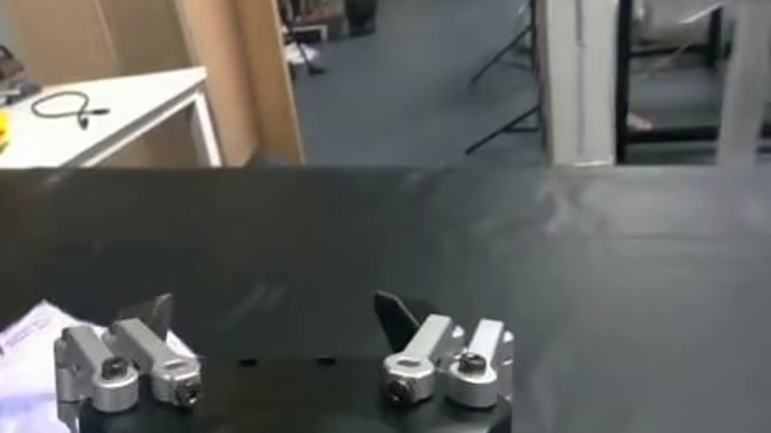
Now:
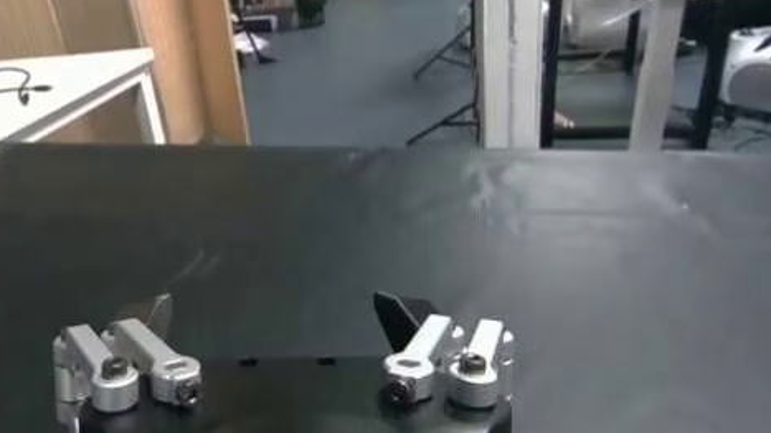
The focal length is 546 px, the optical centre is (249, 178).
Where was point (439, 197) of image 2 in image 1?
[512, 221]
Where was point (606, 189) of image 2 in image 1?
[702, 210]
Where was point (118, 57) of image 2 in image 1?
[171, 77]
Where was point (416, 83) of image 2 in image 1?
[474, 89]
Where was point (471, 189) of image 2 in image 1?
[547, 211]
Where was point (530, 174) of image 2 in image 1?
[612, 195]
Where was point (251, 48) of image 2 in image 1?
[302, 59]
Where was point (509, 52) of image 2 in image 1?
[577, 56]
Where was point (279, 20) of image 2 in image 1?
[330, 29]
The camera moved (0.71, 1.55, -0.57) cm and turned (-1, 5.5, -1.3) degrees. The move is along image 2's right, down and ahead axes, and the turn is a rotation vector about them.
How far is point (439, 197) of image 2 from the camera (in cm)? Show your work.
Same point in image 1: (512, 221)
Lens distortion: small
With the camera's turn undone = (512, 221) rotated by (1, -5.5, 1.3) degrees = (449, 215)
Disparity in y = 215 - 197 = 18 px
Pixels from centre = 215 - 178 = 37 px
Depth = (focal length * move down - pixels from centre * move ahead) / disparity = (546 * 1.55 - 37 * (-0.57)) / 18 = (846.3 - (-21.09)) / 18 = 867.39 / 18 = 48.2 cm
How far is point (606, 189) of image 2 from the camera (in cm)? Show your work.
Same point in image 1: (702, 210)
Lens distortion: small
With the camera's turn undone = (702, 210) rotated by (1, -5.5, 1.3) degrees = (619, 208)
Disparity in y = 208 - 189 = 19 px
Pixels from centre = 208 - 178 = 30 px
Depth = (focal length * move down - pixels from centre * move ahead) / disparity = (546 * 1.55 - 30 * (-0.57)) / 19 = (846.3 - (-17.1)) / 19 = 863.4 / 19 = 45.4 cm
